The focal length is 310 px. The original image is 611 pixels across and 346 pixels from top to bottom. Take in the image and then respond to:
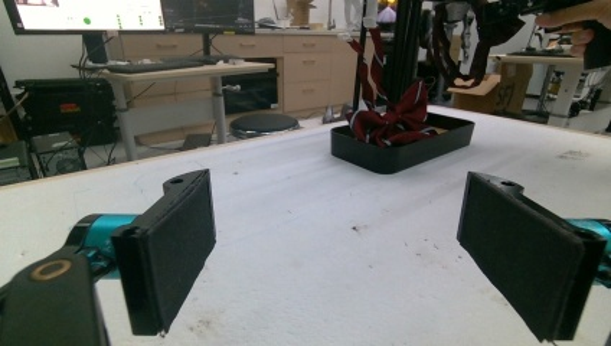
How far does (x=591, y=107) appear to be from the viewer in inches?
83.12

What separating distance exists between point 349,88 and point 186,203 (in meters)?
3.487

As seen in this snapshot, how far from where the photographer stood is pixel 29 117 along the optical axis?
2015mm

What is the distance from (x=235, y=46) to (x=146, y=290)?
2724 mm

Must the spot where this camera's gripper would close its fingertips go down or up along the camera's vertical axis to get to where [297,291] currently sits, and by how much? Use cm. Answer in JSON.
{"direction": "down", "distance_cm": 6.1}

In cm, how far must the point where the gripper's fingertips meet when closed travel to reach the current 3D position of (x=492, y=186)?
4.9

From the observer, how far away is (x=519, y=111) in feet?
7.464

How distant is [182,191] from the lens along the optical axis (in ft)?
0.276

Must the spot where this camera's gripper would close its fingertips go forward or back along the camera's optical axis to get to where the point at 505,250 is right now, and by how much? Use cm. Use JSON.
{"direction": "back", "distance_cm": 3.5}

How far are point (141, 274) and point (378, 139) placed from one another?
306 millimetres

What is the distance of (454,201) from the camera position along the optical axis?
27.8cm

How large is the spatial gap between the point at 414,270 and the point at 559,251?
0.463 feet

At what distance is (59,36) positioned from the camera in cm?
232.9

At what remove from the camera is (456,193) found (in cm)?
29.1

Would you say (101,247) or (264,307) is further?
(264,307)

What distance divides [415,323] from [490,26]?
384 mm

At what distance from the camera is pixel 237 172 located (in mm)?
333

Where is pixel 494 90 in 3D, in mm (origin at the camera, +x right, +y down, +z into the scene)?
(1252, -536, 2036)

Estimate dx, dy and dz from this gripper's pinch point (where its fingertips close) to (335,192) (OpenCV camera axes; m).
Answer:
(0.018, 0.013, 0.179)

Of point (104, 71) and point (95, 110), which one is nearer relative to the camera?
point (104, 71)

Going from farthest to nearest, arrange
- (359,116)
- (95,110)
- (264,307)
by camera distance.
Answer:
(95,110)
(359,116)
(264,307)

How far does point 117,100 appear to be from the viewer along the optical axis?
152.5 cm

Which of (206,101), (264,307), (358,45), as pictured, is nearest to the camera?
(264,307)

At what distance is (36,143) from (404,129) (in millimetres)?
1625

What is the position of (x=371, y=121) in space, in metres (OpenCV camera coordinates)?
(0.074, -0.056, 0.349)

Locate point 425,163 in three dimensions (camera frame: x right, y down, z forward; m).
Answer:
(0.141, -0.009, 0.363)

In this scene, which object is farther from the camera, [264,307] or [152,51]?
[152,51]
